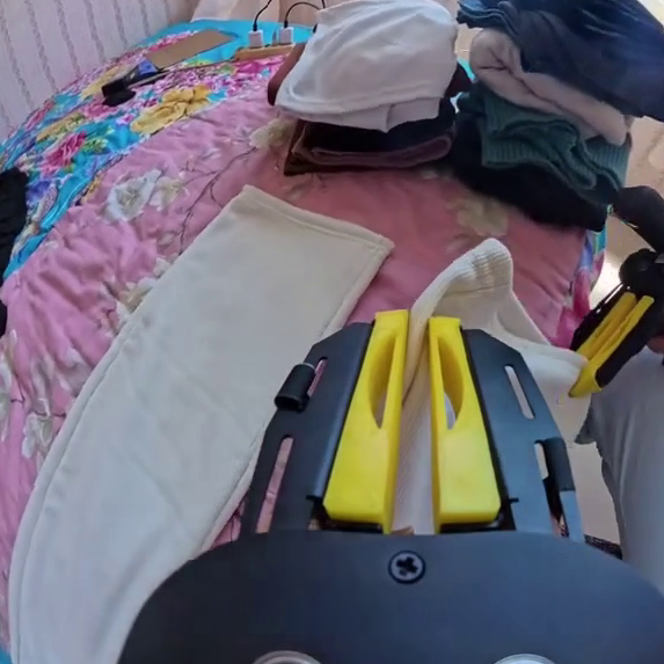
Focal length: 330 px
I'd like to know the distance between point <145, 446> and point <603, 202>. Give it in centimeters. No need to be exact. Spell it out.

Seventy centimetres

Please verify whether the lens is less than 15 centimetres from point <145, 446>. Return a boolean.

False

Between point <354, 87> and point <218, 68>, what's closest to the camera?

Point <354, 87>

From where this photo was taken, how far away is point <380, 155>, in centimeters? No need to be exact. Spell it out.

Forty-seven centimetres

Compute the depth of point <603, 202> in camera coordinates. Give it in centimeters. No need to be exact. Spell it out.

Thirty-four centimetres

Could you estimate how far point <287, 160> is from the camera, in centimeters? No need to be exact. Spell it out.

Fifty-two centimetres

